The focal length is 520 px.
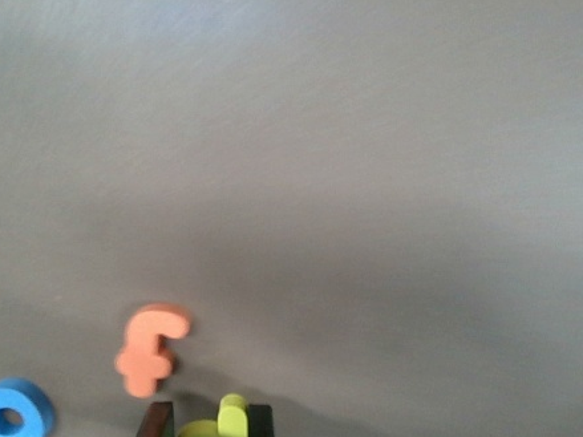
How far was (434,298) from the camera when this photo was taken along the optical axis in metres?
0.164

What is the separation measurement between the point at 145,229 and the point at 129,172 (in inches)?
0.71

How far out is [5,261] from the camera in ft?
0.510

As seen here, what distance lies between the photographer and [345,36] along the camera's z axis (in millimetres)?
150

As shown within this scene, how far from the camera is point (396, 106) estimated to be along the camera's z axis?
15.4cm

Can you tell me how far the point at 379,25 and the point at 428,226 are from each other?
6.0 cm

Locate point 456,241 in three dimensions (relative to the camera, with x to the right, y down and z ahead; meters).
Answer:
(0.050, 0.007, 0.161)

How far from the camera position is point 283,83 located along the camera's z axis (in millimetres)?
151

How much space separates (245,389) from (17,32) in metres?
0.130

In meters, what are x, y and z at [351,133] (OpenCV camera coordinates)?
(0.017, -0.025, 0.154)

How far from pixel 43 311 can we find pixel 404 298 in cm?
11.6

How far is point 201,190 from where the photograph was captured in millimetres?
155

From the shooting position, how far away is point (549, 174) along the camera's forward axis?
159mm

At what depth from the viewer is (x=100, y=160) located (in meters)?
0.152

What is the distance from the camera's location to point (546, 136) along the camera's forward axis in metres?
0.157

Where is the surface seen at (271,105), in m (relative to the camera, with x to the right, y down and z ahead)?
(-0.006, -0.033, 0.152)

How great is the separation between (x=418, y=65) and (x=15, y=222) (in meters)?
0.130

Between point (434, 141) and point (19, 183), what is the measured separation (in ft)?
0.413
